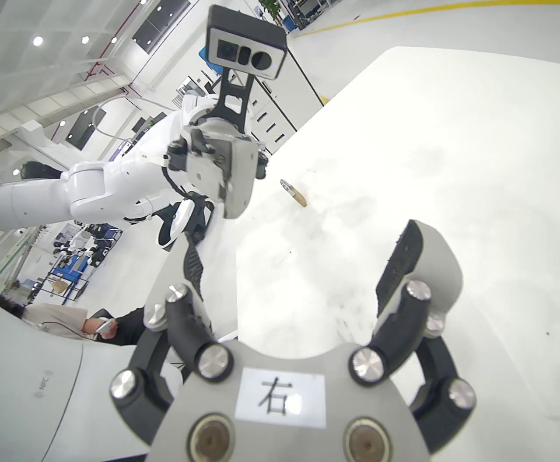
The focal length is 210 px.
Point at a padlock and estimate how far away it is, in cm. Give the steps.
Location: (293, 191)
Edges: (280, 179), (306, 205)
Span in pixels = √((306 - 280)² + (205 - 179)²) = 37 px
Actual span ≈ 7.2 cm
Depth = focal length · actual span / span in pixels = 210 · 7.2 / 37 = 40.9 cm
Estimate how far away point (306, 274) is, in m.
0.314
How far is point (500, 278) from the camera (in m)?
0.169
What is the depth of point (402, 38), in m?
2.075
